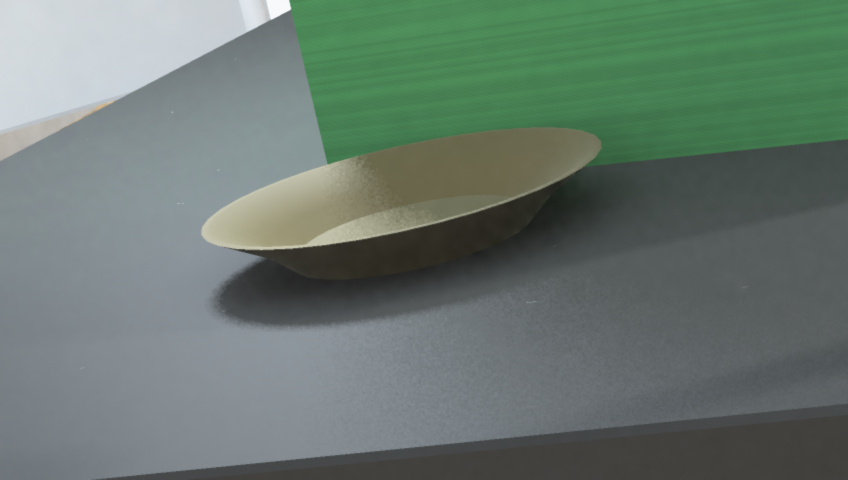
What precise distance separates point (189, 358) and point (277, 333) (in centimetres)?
2.9

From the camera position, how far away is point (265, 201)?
0.758 metres

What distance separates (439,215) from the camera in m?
0.734

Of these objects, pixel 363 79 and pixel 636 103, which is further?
pixel 363 79

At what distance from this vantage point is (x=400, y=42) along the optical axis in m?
0.798

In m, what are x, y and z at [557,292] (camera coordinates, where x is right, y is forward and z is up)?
(0.041, 0.615, -0.016)

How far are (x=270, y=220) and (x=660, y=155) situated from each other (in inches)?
5.95

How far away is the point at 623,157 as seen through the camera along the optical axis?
77.0 cm

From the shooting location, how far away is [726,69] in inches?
29.12

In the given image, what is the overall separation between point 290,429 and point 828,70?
0.280m

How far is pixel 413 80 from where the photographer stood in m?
0.801

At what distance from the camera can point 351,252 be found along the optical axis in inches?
26.11

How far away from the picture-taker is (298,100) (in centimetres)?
109.7

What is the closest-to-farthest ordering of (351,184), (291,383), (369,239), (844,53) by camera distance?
(291,383) → (369,239) → (844,53) → (351,184)

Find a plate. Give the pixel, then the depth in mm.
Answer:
(403, 202), 764 mm

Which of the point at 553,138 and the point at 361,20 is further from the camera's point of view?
the point at 361,20

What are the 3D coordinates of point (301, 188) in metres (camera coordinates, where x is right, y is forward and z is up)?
(-0.047, 0.770, 0.020)

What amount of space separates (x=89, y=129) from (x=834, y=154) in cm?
57.0
